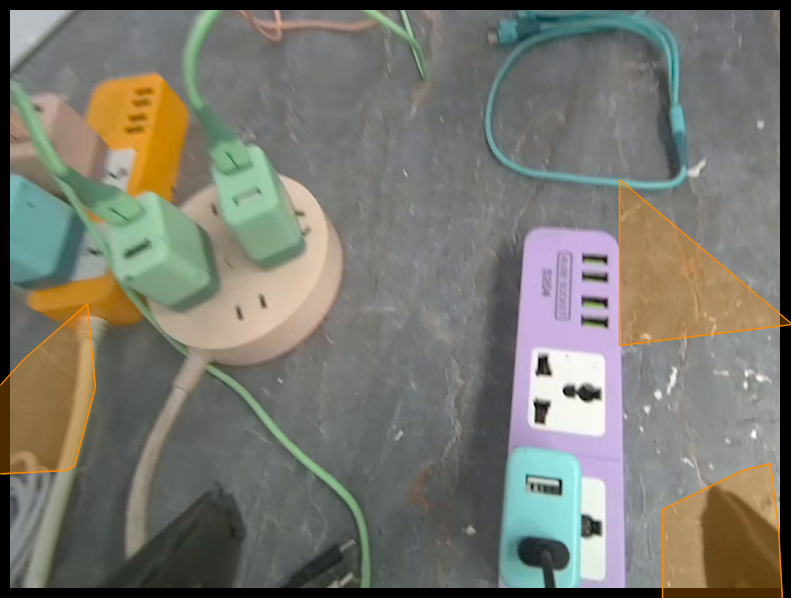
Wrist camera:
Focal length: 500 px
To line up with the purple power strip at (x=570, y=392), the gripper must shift right.
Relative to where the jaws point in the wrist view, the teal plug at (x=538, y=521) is 6.7 cm down.
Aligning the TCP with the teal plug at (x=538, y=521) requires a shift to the right.
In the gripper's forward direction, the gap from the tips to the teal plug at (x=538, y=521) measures 4.6 cm.
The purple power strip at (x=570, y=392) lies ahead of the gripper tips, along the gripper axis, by 11.0 cm.
